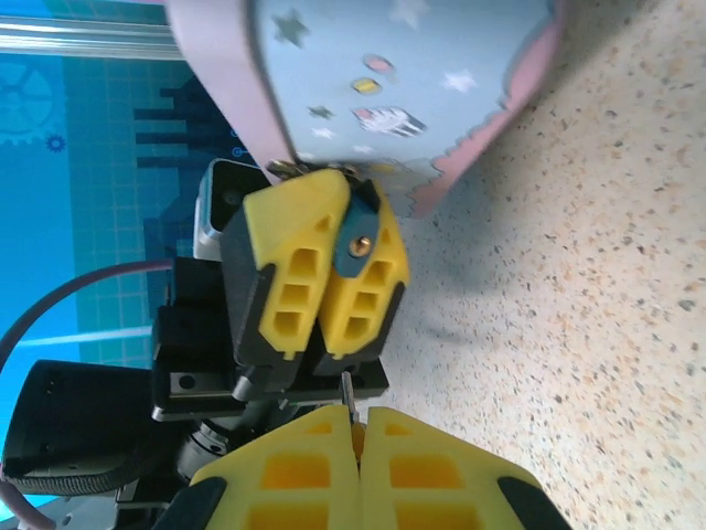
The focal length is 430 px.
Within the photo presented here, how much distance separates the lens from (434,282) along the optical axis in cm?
29.0

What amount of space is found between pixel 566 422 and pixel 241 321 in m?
0.134

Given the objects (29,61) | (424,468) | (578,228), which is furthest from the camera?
(29,61)

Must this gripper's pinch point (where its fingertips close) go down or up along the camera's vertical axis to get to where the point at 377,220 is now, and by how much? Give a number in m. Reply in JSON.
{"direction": "up", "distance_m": 0.051}

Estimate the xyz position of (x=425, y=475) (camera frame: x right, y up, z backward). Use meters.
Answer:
(0.012, -0.035, -0.073)

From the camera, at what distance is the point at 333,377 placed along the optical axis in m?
0.180

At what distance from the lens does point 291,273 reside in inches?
5.68

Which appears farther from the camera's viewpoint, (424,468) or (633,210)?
(633,210)

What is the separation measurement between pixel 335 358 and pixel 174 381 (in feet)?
0.202

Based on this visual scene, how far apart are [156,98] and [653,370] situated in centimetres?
83.4

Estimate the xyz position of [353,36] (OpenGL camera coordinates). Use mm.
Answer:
(0, 45, -83)

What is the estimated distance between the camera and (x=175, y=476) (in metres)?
0.236

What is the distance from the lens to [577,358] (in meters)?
0.165

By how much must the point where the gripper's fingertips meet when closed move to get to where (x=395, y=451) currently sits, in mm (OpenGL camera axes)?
(5, 4, 21)

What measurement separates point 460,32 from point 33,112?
0.866m

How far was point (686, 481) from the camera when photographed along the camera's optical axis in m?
0.125

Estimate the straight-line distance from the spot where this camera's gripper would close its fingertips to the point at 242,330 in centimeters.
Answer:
6.6

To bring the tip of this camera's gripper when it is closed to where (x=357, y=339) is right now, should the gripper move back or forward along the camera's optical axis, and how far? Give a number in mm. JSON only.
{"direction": "forward", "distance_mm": 74}

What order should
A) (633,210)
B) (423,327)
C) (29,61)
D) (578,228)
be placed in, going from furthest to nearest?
(29,61), (423,327), (578,228), (633,210)

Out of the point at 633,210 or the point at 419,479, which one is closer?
the point at 419,479

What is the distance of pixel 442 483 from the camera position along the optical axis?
72mm

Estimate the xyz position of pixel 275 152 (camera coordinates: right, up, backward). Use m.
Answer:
(-0.027, 0.039, -0.145)

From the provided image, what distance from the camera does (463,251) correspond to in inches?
9.74

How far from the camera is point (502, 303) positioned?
21.3 centimetres

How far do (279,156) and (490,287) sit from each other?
0.130 meters

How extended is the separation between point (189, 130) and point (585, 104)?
746mm

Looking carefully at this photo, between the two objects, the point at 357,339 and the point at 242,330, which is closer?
the point at 242,330
